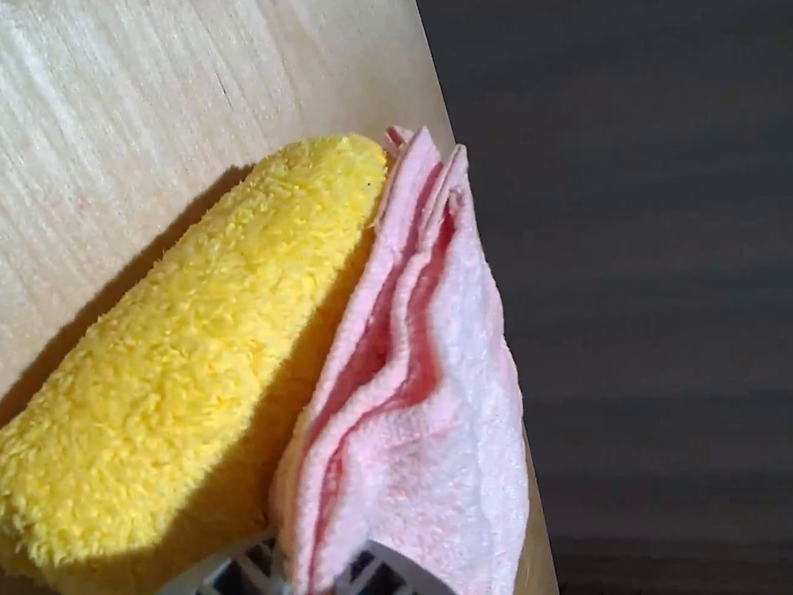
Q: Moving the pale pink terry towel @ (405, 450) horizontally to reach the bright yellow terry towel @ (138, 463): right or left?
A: Left
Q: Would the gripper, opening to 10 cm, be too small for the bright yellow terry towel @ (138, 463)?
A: No
